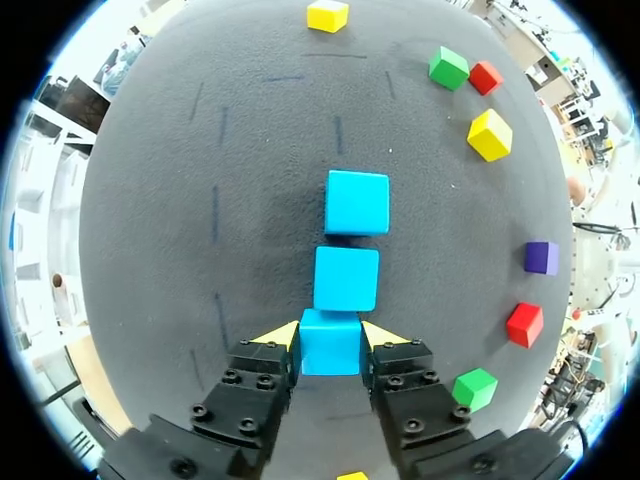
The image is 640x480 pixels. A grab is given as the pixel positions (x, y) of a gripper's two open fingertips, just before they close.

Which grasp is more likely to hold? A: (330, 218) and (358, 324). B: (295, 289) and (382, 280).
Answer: B

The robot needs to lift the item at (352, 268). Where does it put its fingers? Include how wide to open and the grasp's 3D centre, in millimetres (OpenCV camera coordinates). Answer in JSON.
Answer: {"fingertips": [[293, 273], [383, 275]], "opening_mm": 53, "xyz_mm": [6, 18, 120]}

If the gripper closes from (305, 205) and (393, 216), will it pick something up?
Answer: Yes

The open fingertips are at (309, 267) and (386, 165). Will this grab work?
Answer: No

